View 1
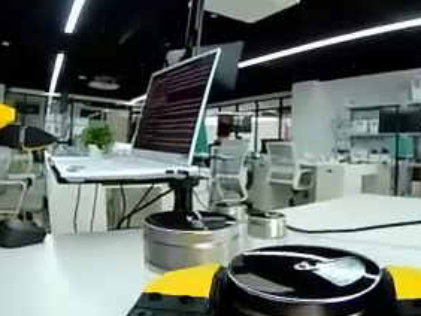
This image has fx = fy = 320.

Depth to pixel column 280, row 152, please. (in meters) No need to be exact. 3.9 meters
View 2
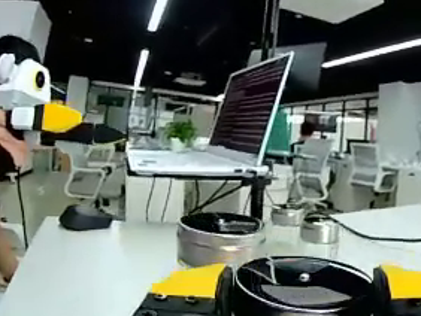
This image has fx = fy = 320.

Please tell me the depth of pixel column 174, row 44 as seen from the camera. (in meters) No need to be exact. 5.2 meters
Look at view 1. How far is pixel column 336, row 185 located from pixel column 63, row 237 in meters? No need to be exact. 3.2 meters
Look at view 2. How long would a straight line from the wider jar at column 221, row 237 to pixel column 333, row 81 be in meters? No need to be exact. 5.8 meters
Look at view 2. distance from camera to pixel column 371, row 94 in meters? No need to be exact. 5.0 meters
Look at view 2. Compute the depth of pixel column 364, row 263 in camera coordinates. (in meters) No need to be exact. 0.4 meters
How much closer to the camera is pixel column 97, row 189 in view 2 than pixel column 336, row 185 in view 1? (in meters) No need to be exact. 0.7 meters
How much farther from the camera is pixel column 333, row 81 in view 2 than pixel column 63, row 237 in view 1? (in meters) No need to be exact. 4.8 meters
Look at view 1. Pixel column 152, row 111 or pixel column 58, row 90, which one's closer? pixel column 152, row 111
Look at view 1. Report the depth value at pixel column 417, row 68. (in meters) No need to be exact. 4.4 meters
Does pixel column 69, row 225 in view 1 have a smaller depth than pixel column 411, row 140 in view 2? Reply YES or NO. YES
